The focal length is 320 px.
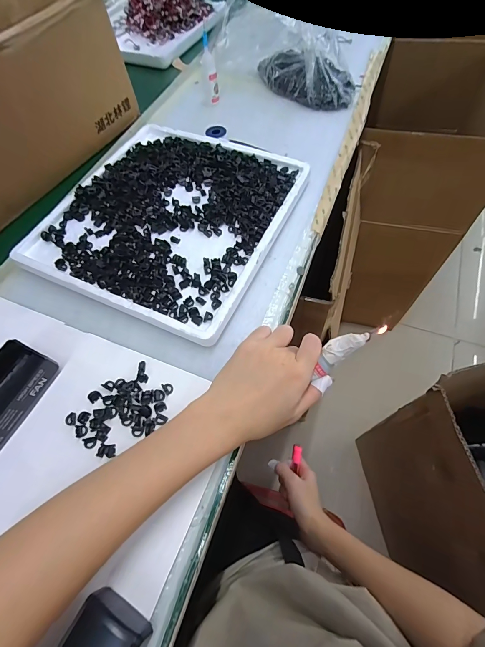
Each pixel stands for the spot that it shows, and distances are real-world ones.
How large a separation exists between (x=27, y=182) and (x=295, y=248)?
0.359 m

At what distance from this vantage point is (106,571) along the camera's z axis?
22.3cm

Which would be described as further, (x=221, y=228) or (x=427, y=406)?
(x=427, y=406)

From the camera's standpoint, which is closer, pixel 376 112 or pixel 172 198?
pixel 172 198

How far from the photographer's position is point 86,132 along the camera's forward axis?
0.451 m

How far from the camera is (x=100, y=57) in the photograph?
42.2 cm

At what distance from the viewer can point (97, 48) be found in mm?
411

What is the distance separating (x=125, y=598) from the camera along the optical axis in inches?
8.36

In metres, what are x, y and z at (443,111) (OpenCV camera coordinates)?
(0.536, -0.565, 0.845)

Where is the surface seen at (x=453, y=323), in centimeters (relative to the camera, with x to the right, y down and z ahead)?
(73.5, -0.1, 110.7)

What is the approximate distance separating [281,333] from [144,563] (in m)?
0.200

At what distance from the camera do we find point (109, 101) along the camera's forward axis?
1.510ft

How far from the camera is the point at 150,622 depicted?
0.207 metres

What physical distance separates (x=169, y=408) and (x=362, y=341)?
0.178 m

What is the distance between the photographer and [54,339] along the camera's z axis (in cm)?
31.4

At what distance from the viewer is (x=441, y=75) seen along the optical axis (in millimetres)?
799

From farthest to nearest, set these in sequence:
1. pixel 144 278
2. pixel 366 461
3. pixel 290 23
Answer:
pixel 366 461, pixel 290 23, pixel 144 278

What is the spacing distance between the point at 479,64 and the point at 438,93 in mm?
92

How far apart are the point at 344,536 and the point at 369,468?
1.797 ft

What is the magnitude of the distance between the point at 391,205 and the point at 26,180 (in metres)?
0.664

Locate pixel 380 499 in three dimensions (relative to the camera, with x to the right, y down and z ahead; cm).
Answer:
(35.1, 44.6, 80.6)

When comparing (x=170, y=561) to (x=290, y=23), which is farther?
(x=290, y=23)

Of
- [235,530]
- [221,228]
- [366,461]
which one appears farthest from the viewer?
[366,461]
